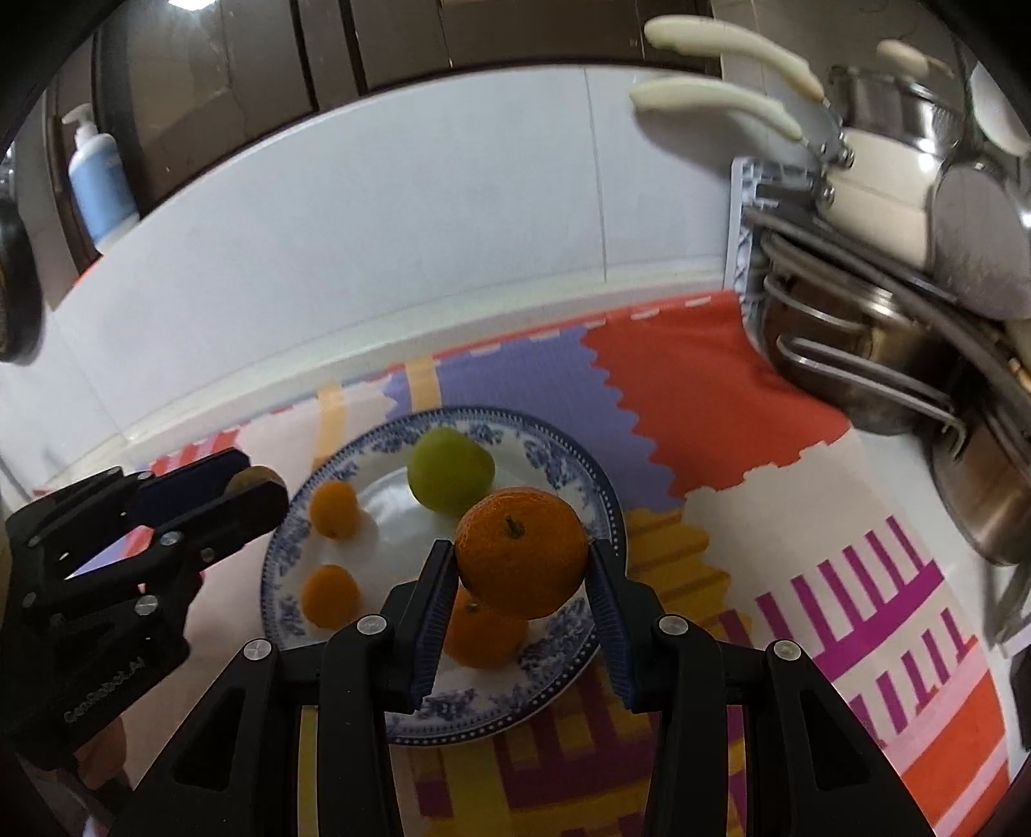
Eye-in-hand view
If someone said the small orange at 520,545 is nearer the camera than the small yellow fruit at 334,501, would they be wrong or right?
A: wrong B: right
Answer:
B: right
To approach the small yellow fruit at 334,501, should a gripper at the image's centre head left or right in the picture?
A: right B: left
Answer:
B: left
If an object sitting exactly at the photo's centre swapped places with the small yellow fruit at 334,501, which way would that object move, left or right?
A: right B: left
Answer:
B: left
If the small orange at 520,545 were picked up and set down right beside the small yellow fruit at 334,501, would it have moved mostly toward the camera or away from the camera?
A: toward the camera B: away from the camera
Answer:
B: away from the camera
